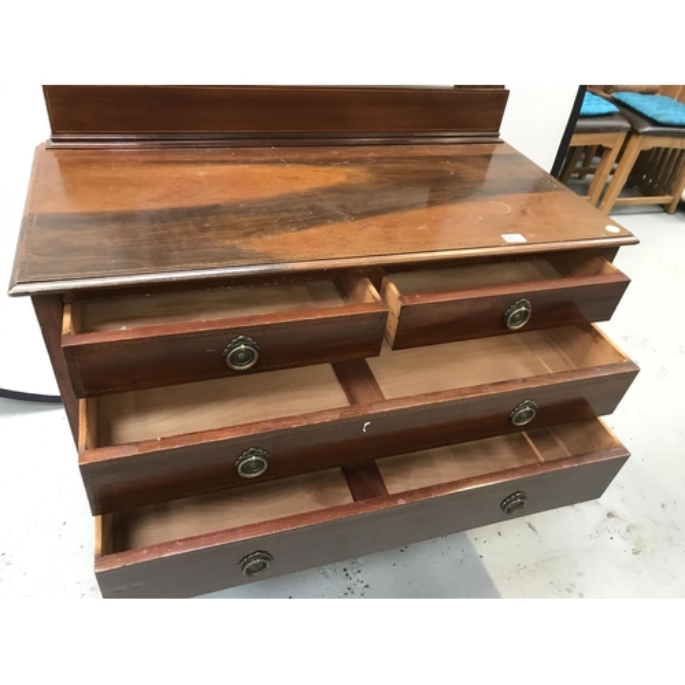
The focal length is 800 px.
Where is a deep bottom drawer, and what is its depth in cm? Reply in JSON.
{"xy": [347, 522], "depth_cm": 132.1}
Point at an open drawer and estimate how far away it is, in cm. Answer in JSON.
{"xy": [341, 414], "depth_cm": 128.6}
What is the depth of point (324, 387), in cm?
149.2
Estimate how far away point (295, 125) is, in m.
1.529
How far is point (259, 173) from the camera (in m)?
1.432
